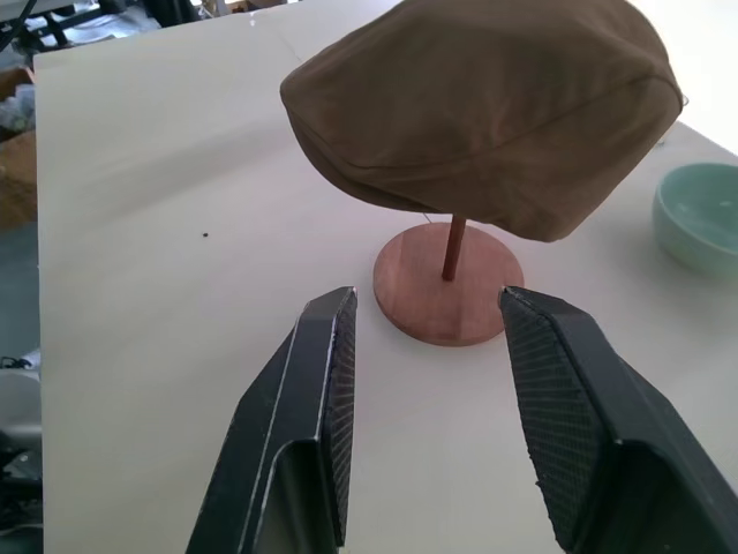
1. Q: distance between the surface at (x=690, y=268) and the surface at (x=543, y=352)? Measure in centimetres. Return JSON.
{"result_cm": 46.5}
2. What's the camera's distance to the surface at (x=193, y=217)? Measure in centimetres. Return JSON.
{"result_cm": 49.5}
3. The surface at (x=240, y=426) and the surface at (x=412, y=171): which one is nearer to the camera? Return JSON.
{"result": "surface at (x=240, y=426)"}
